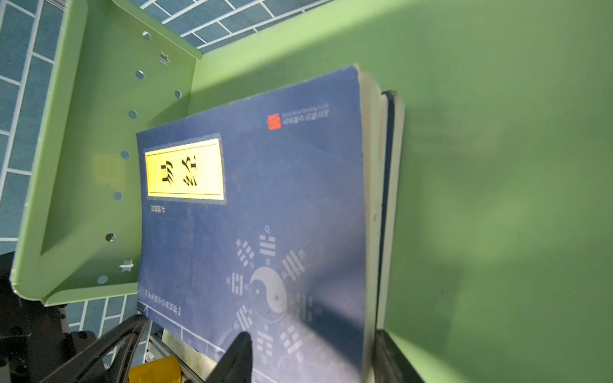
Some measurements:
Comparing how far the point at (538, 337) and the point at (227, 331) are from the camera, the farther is the point at (227, 331).
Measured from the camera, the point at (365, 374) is eight centimetres away.
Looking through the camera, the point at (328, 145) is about eight centimetres away.
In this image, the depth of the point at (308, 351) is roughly nine centimetres.
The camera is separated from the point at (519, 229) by nine centimetres.
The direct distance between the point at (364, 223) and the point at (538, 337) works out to seven centimetres.
